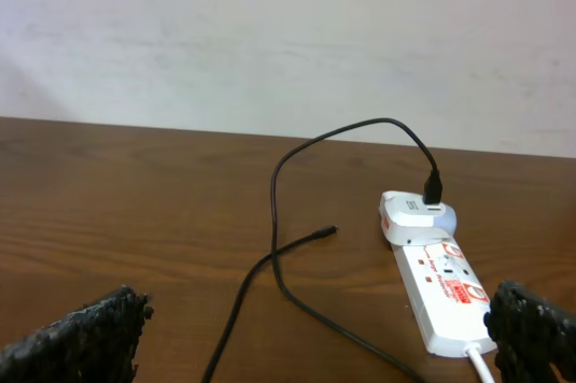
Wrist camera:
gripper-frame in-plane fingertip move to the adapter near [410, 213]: 0.100 m to the right, 0.092 m down.
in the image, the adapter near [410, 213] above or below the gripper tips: Above.
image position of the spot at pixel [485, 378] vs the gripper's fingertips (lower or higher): Lower.
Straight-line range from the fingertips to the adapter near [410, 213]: 0.272 m.
